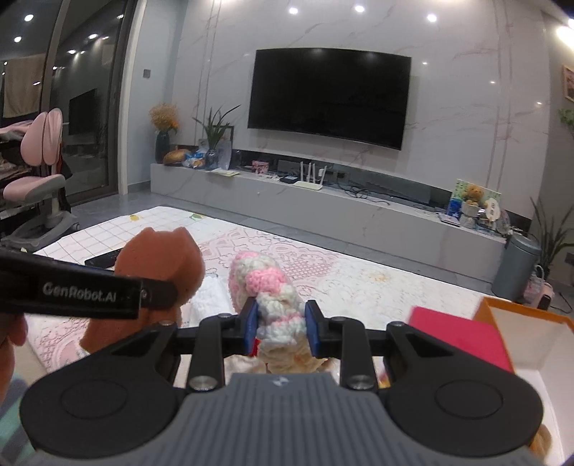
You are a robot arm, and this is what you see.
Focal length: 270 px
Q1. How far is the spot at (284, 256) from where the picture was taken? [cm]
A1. 59.8 cm

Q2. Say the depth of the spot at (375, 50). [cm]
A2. 145.3 cm

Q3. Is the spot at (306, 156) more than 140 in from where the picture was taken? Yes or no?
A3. no

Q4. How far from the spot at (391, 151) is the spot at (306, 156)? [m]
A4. 0.641 m

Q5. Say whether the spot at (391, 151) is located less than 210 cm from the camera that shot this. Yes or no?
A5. yes

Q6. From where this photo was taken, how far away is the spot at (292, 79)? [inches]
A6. 66.8 in

